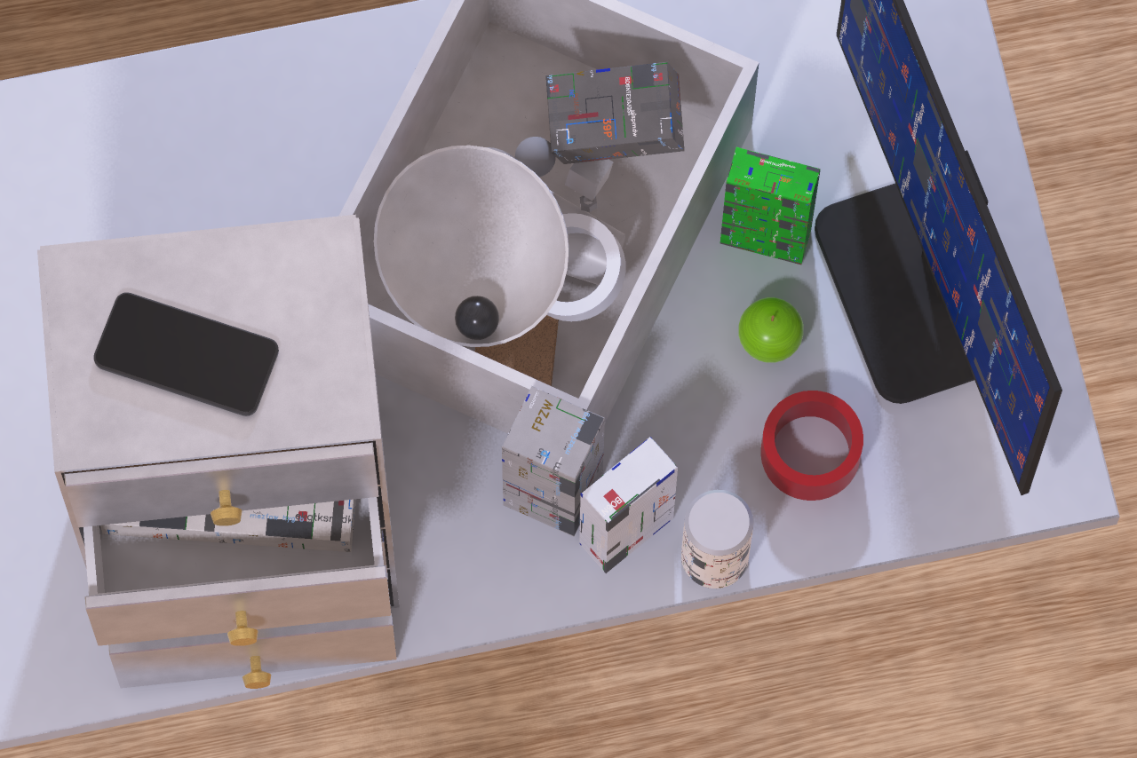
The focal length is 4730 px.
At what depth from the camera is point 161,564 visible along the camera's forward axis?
4.34 meters

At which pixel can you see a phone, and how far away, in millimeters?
(186, 353), 4121 millimeters

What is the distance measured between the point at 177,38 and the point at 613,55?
1.01m

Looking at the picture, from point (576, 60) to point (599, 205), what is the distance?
15.8cm

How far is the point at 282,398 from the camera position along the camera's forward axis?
4.12 m

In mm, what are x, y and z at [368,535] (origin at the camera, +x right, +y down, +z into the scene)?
(-184, 144, 4352)

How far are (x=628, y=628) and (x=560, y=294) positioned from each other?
76.4 cm

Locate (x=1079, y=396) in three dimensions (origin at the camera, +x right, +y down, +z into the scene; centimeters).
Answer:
(50.7, 1.7, 468.7)

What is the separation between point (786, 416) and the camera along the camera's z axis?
183.10 inches

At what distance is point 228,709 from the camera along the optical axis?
5348 millimetres

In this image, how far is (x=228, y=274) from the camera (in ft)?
13.62

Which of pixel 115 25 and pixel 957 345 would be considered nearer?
pixel 957 345

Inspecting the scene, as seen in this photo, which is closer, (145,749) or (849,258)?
(849,258)

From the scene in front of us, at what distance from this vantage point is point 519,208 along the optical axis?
4583 mm

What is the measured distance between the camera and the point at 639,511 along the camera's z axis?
451.7 cm

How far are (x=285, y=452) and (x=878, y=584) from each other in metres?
1.43

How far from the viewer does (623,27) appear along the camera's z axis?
4.66 metres

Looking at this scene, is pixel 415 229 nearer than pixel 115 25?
Yes
